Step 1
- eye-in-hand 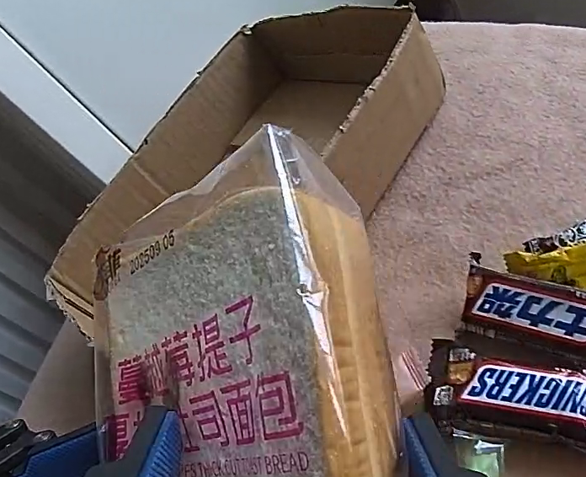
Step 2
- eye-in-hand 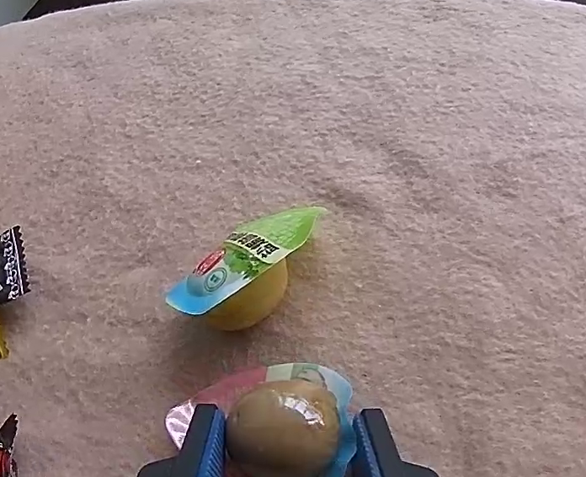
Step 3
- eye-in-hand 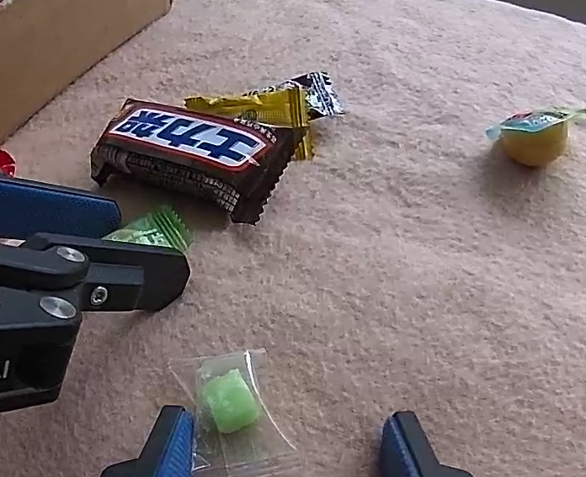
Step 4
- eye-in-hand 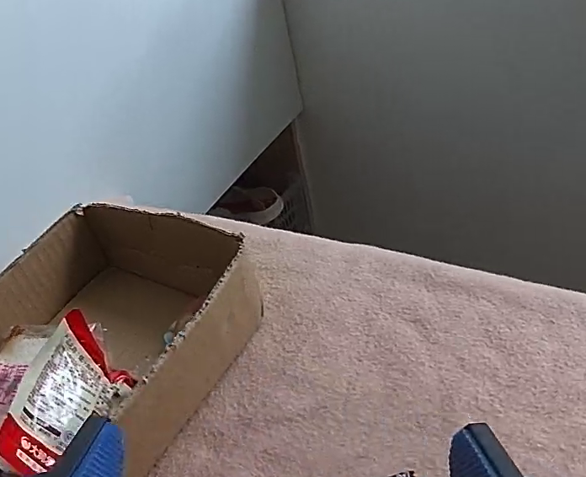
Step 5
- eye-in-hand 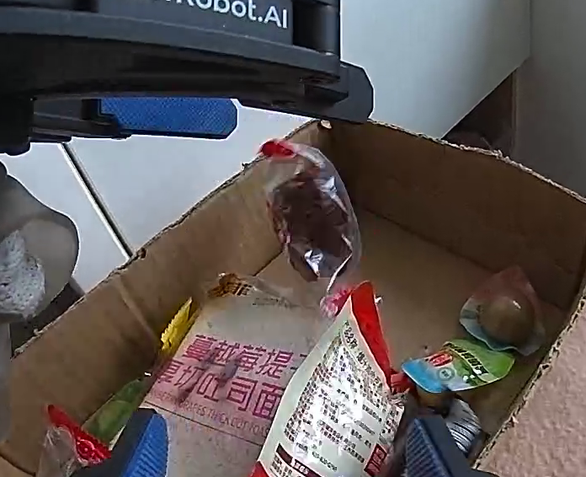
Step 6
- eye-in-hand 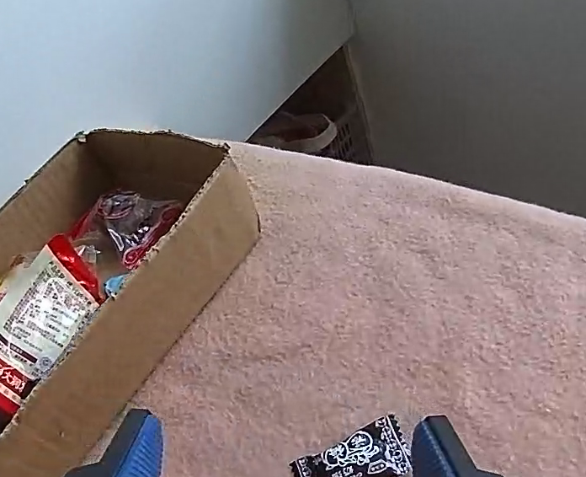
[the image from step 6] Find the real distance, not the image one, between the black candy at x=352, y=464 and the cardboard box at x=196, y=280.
13.0 cm
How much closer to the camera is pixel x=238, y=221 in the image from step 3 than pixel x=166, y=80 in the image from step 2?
4.4 cm
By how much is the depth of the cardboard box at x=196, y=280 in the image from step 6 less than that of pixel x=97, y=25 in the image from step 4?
18.4 cm
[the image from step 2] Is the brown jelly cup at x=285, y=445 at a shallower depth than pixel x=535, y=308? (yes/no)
yes
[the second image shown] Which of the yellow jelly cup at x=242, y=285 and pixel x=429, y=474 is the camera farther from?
the yellow jelly cup at x=242, y=285
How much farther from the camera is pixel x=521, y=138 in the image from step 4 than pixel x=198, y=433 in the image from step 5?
51.7 cm
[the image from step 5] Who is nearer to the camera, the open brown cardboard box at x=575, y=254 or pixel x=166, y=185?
the open brown cardboard box at x=575, y=254
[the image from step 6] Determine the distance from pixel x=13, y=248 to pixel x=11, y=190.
9.9 cm
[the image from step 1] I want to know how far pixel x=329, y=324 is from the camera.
9.5 cm
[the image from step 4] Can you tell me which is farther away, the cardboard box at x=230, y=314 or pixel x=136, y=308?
pixel x=136, y=308
